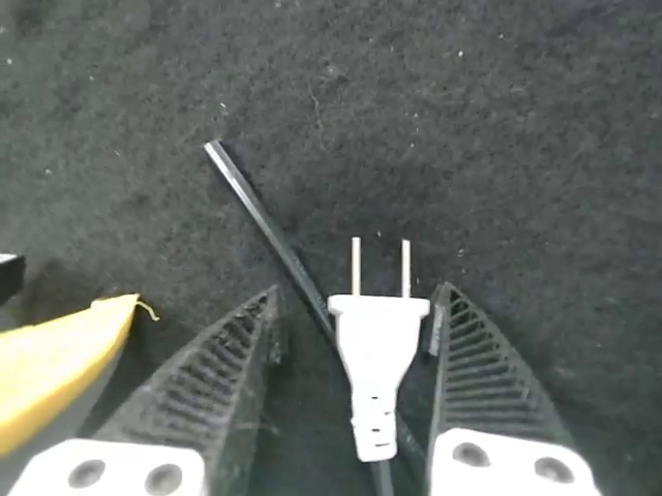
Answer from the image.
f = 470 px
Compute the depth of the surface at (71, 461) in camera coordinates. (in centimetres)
Approximately 7.3 cm
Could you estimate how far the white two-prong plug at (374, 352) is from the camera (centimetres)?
Approximately 11.1 cm
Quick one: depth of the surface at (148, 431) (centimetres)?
Approximately 8.2 cm
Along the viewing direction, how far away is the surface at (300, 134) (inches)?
Approximately 5.1 in
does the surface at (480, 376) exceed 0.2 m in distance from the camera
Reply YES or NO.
NO
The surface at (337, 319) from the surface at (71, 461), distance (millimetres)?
Approximately 62 mm
